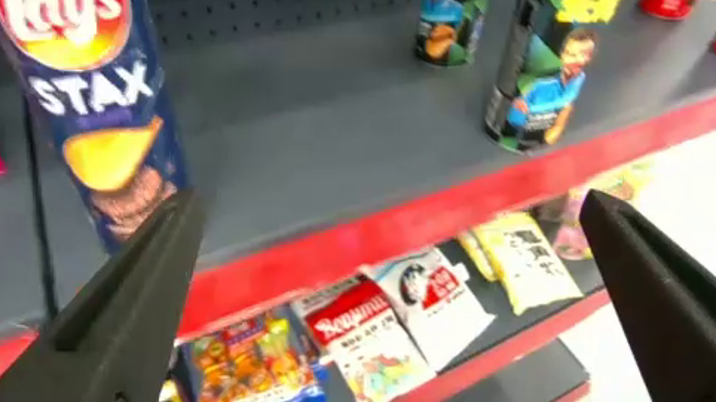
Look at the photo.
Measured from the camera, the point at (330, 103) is 0.443 meters away.
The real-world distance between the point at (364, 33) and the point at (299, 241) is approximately 0.325 meters.
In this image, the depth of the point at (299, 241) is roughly 0.317 meters.
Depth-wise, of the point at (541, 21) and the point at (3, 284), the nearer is the point at (3, 284).
